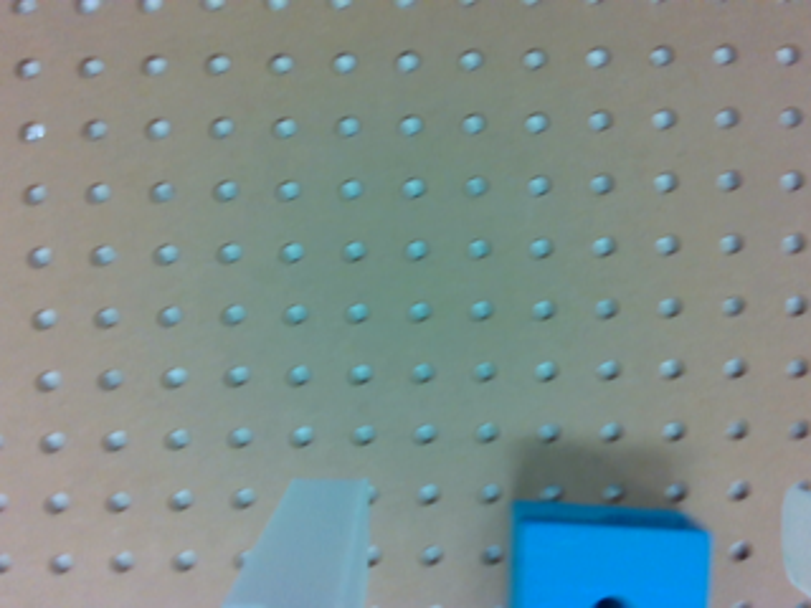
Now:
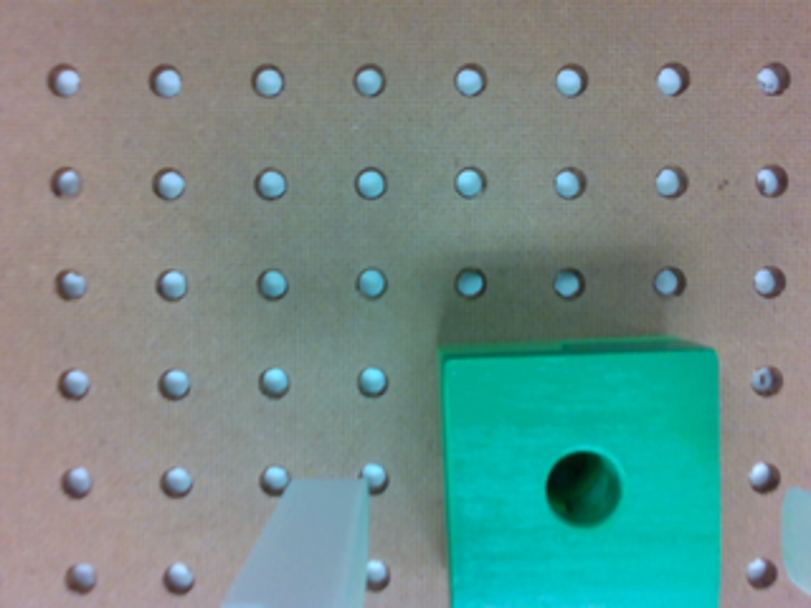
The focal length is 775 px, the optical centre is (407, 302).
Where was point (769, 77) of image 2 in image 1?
out of view
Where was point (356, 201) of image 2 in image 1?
out of view
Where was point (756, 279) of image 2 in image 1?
out of view
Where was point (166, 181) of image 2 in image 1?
out of view
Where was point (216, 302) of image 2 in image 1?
out of view
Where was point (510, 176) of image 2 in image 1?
out of view
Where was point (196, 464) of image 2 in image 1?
out of view
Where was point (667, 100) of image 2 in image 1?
out of view
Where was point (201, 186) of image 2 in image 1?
out of view
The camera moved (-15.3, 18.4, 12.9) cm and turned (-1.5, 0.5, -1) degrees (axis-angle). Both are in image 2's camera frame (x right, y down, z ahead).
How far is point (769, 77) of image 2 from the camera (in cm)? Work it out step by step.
In image 1: out of view, so can't triangulate
Estimated depth: about 19.2 cm
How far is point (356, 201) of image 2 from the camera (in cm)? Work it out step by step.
In image 1: out of view, so can't triangulate
Estimated depth: about 19.1 cm
